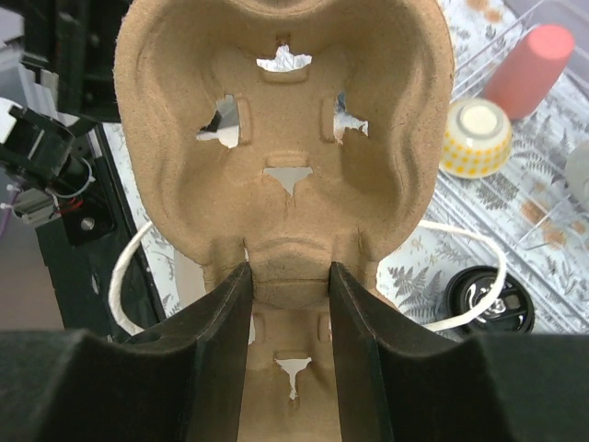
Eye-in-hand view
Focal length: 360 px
The distance from the brown cardboard cup carrier at pixel [285, 120] to point [368, 53] is 0.04 m.
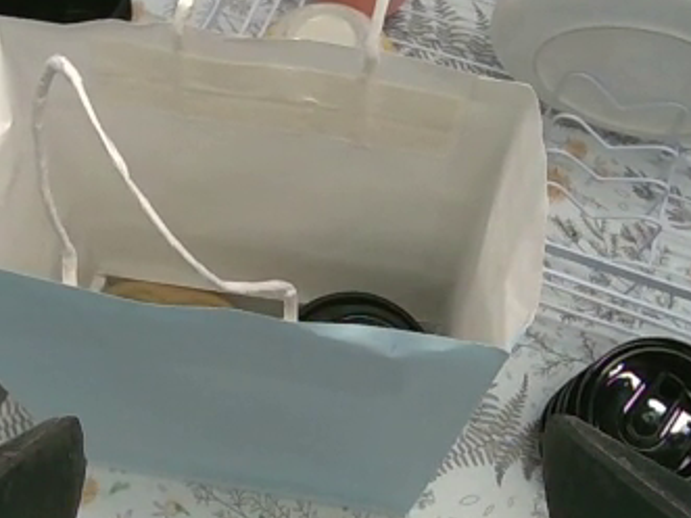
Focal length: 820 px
The distance from point [241, 410] to the loose lid at pixel [666, 408] is 0.26 m.
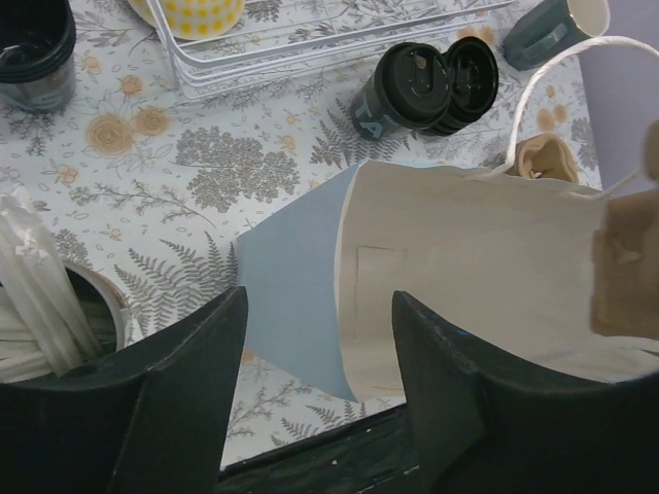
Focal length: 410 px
The distance from point [148, 369] to the blue-grey mug at pixel [556, 26] is 0.64 m.
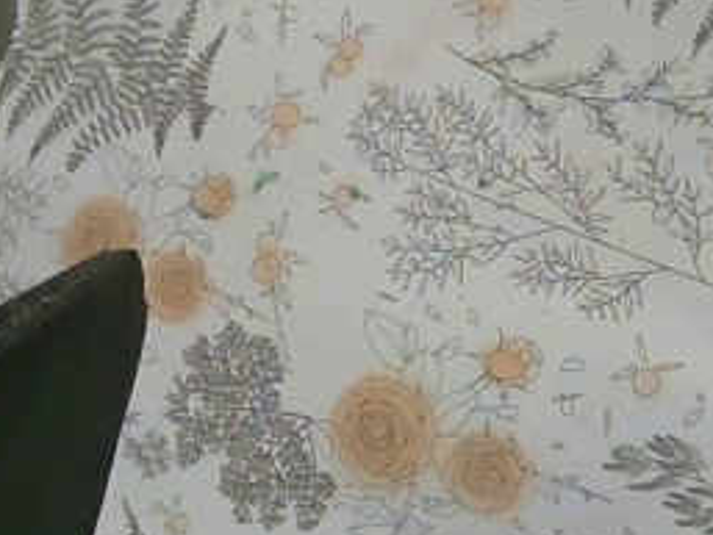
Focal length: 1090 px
The distance from point [156, 40] to point [417, 411] is 0.19 m.
